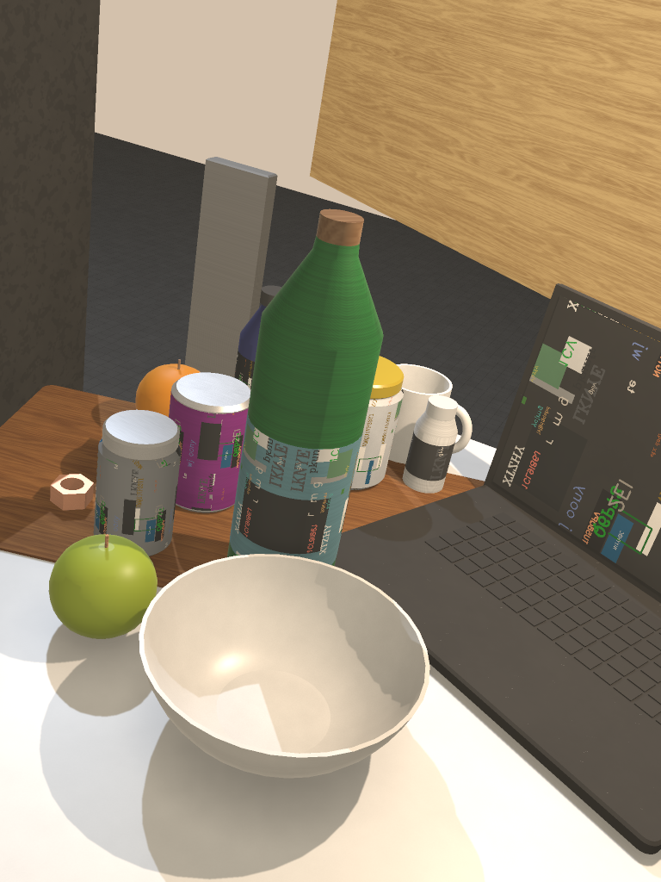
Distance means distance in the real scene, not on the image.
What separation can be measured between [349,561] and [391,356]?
283.0cm

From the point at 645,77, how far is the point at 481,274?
1.22 meters

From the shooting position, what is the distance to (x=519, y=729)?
0.64m

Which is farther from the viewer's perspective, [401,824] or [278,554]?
[278,554]

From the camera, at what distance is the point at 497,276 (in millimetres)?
4764

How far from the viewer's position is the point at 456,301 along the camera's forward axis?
4300mm

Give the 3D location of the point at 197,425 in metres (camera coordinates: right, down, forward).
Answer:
(-0.114, -0.013, 0.777)

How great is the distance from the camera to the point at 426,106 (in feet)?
16.69

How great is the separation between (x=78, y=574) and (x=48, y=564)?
0.371ft

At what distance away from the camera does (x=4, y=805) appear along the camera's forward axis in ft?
1.74

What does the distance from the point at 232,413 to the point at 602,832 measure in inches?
16.77

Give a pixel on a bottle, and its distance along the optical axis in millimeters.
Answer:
(432,445), 897 millimeters

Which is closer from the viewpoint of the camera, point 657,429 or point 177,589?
point 177,589

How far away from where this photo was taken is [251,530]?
687mm

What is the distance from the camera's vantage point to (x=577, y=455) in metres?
0.85

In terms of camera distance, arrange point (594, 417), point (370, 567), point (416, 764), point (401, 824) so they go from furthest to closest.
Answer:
1. point (594, 417)
2. point (370, 567)
3. point (416, 764)
4. point (401, 824)

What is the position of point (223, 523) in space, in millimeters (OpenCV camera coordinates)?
(-97, 74, 815)

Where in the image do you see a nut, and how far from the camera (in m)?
[71,492], 0.787 m

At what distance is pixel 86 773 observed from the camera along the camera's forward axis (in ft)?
1.84
